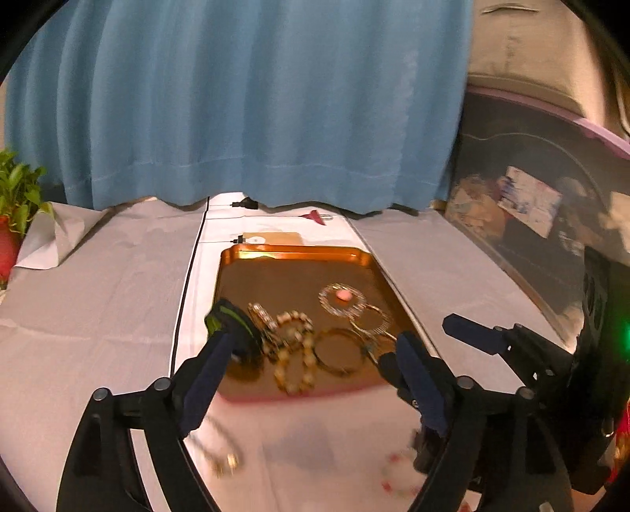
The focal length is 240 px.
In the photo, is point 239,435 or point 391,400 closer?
point 239,435

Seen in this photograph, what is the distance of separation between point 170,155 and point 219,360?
498 millimetres

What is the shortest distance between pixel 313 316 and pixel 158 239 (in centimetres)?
33.4

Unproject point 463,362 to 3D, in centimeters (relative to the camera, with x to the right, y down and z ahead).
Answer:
(20.6, 13.0, 26.6)

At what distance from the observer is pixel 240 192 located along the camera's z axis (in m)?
0.56

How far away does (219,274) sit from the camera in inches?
13.24

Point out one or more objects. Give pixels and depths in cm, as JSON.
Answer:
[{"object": "tray", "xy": [291, 252], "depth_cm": 41.1}]

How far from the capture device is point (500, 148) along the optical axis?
412mm

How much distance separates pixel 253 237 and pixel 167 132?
30.6 centimetres

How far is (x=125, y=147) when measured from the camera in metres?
0.38

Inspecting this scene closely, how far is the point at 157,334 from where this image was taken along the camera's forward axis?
244mm

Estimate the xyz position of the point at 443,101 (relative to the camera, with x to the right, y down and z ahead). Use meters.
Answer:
(0.320, -0.408, 0.428)

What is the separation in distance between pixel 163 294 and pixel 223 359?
0.26m

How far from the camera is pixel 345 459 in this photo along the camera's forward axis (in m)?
0.17

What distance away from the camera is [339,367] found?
250 millimetres

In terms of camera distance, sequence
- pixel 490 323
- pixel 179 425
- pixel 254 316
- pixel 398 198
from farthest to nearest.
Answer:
pixel 398 198
pixel 490 323
pixel 254 316
pixel 179 425

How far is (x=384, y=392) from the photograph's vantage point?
0.751 ft

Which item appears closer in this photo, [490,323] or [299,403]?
[299,403]
